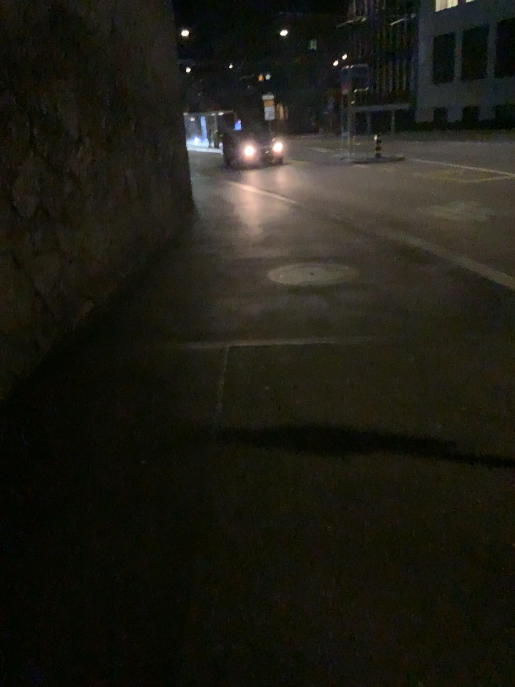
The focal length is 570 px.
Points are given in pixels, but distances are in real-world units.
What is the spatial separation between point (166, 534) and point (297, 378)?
62.3 inches

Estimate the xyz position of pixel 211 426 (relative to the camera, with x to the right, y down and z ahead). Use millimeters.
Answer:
(-238, 485, 3076)

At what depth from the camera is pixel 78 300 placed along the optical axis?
476 centimetres

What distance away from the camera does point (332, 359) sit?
388 cm

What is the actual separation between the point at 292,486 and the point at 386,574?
628mm

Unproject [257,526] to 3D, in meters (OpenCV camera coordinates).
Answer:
(0.00, 0.75, 2.28)

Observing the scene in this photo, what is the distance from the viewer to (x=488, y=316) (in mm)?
4590

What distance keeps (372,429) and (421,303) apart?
2290 mm

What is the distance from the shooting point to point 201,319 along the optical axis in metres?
4.81

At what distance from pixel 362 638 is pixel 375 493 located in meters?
0.77

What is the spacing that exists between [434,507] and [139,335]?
2781 mm

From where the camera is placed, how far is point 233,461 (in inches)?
108

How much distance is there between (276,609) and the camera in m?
1.87

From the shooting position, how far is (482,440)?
2834mm

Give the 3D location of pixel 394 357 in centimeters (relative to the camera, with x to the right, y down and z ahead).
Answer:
(93, 14, 389)

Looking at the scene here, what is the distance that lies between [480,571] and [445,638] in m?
0.35

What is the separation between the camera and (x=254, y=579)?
200 centimetres

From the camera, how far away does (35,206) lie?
4102 mm
